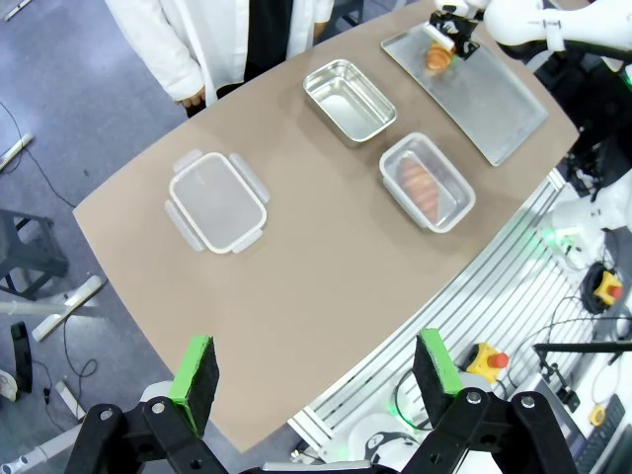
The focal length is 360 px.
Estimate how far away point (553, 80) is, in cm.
185.0
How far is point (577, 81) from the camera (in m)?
1.86
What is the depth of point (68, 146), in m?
1.53
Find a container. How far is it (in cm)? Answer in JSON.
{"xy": [348, 101], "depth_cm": 74.0}
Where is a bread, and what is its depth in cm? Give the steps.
Location: (418, 183)
Edges: (400, 163), (438, 207)
Size in pixels = sqrt((438 - 400)**2 + (207 - 163)**2) = 58 px
Actual size ~ 12.1 cm
Distance = focal length * actual size / size in pixels = 360 * 12.1 / 58 = 75.1 cm
